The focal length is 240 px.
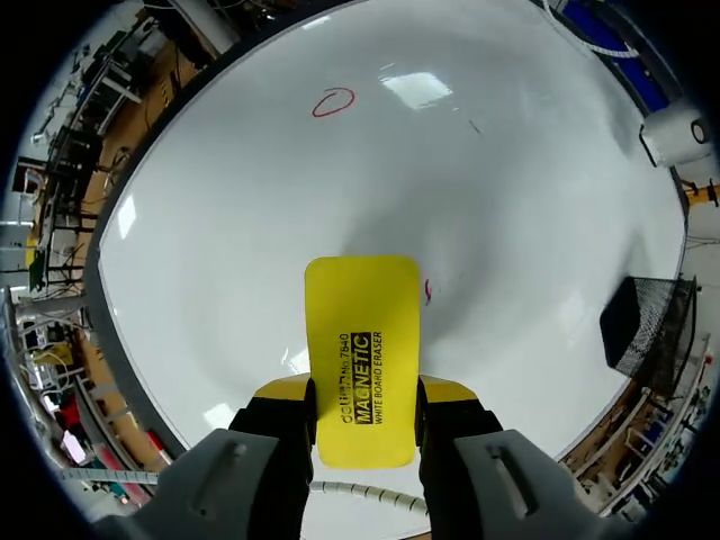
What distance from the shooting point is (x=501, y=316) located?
5.61 inches

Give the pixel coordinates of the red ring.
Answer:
(333, 104)

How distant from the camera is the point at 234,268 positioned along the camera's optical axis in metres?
0.16

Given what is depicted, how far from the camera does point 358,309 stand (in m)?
0.09

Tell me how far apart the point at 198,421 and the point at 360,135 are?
0.31 m

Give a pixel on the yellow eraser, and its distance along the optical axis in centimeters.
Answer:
(360, 354), 9.0 centimeters

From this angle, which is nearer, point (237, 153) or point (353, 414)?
point (353, 414)

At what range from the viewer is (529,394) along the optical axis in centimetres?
14.2

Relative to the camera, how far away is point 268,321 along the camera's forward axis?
0.16 metres

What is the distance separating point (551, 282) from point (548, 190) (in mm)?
72

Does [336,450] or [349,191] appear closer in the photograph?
[336,450]

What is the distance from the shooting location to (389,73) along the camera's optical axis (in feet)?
0.47

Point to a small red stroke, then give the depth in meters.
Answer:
(426, 290), 0.147 meters

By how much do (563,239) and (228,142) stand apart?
0.28m

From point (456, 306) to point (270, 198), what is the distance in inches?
5.78

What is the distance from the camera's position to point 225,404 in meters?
0.16

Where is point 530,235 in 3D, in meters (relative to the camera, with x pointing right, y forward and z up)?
(0.118, 0.139, 0.028)

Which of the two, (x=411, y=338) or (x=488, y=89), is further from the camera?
(x=488, y=89)

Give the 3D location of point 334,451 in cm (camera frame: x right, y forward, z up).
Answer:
(-1.4, 8.7, -8.1)

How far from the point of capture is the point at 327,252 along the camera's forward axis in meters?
0.15
